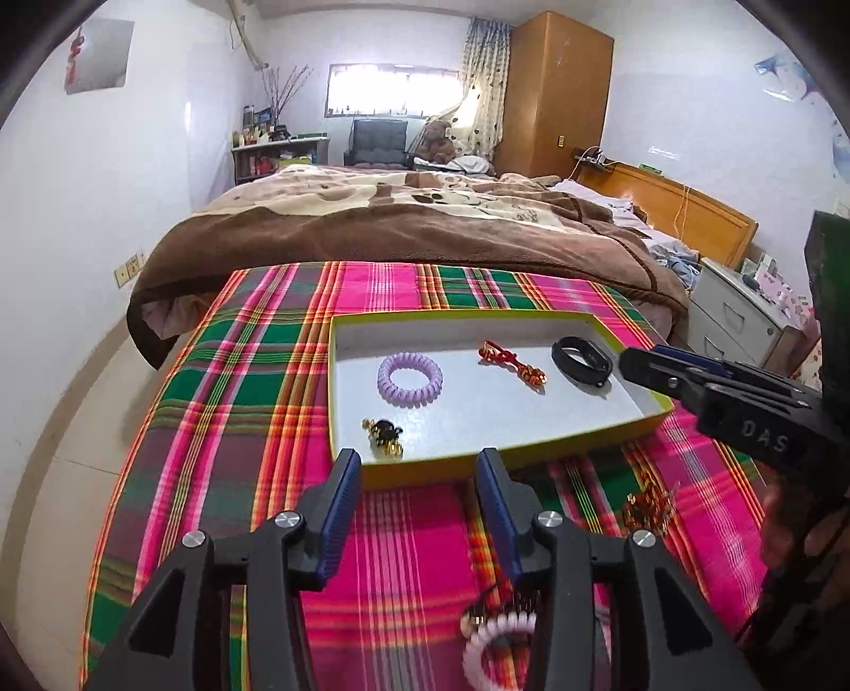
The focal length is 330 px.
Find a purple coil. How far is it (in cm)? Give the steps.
Location: (405, 361)
Opposite edges: (377, 378), (442, 378)
Span in the image = 442 - 377 = 65 px
Actual span ~ 5.1 cm
Depth = focal length * actual span / span in the image = 330 * 5.1 / 65 = 25.9 cm
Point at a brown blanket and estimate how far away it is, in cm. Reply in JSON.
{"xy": [305, 212], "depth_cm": 74.6}
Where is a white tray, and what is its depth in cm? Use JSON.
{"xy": [485, 406], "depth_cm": 25.0}
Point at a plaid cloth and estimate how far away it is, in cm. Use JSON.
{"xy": [231, 442], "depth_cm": 19.8}
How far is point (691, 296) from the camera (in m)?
0.834
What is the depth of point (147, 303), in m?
0.589
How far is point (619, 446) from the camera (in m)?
0.229
